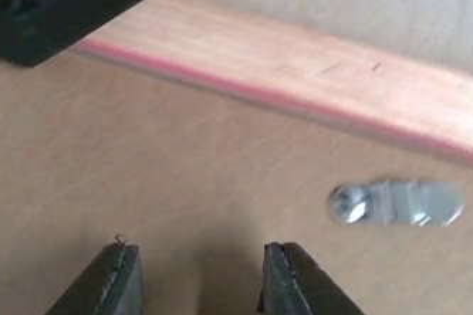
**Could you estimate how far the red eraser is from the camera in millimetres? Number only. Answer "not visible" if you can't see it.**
not visible

**Okay, and how long is the metal clip in millimetres? Number only. Answer "not visible" if you can't see it.**
28

